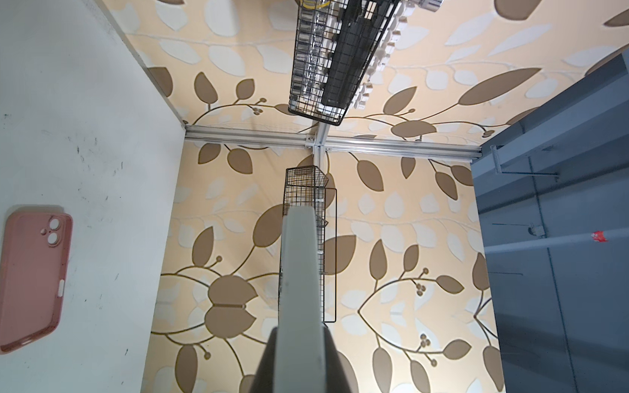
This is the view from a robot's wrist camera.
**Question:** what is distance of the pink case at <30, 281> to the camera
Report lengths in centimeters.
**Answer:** That's 28.8 cm.

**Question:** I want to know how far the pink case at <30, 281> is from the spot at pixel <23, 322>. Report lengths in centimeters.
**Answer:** Approximately 4.4 cm.

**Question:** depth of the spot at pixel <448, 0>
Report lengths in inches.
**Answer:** Roughly 16.6 in.

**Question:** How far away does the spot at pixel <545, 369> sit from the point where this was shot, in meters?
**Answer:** Somewhere near 2.500 m.

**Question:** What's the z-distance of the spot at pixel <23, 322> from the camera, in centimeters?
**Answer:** Approximately 28.1 cm.

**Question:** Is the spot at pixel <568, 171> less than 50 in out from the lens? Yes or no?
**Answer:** no

